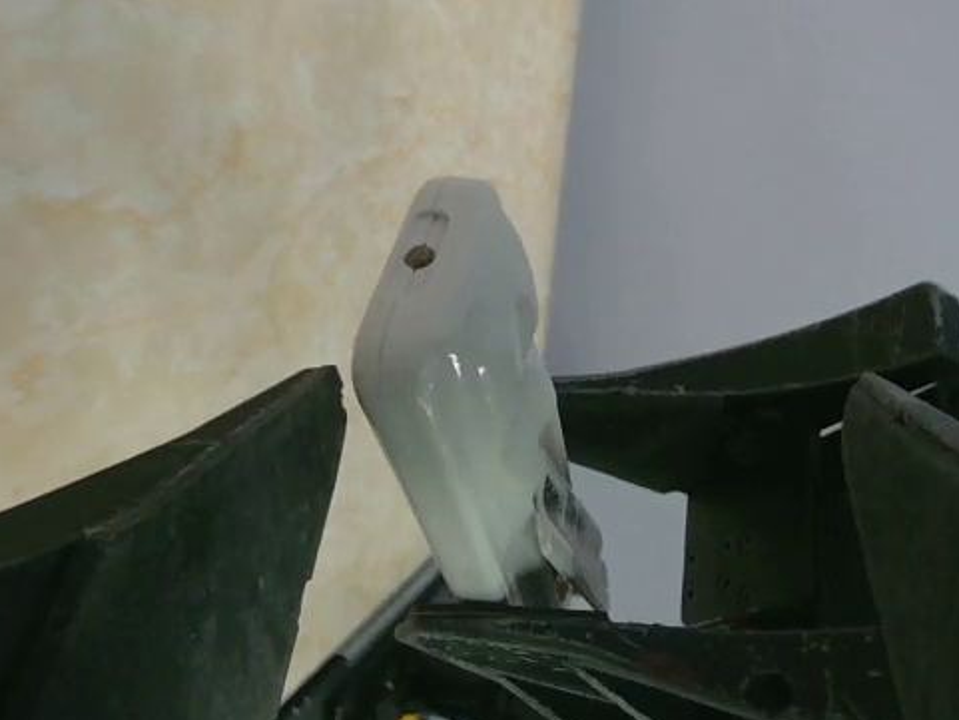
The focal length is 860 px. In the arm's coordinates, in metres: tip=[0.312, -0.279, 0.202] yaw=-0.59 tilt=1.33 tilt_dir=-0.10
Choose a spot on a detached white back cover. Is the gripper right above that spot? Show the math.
Detached white back cover: pixel (449, 373)
Spot straight below the gripper: (509, 386)
Error right in the picture ≈ -0.016 m
Error up in the picture ≈ 0.010 m
Picture right, in the arm's axes = (cos(yaw), sin(yaw)) = (cos(-0.59), sin(-0.59)) = (0.831, -0.556)
Picture up, in the arm's axes = (-sin(yaw), cos(yaw)) = (0.556, 0.831)
Move = error right · picture right + error up · picture up = -0.016 · (0.831, -0.556) + 0.010 · (0.556, 0.831) = (-0.008, 0.017) m
Target = tip + move = (0.312, -0.279) + (-0.008, 0.017) = (0.304, -0.262) m
Length of the move = √((-0.008)² + 0.017²) = 0.019 m
Lined up (within 0.02 m)? 0.019 < 0.02, so yes
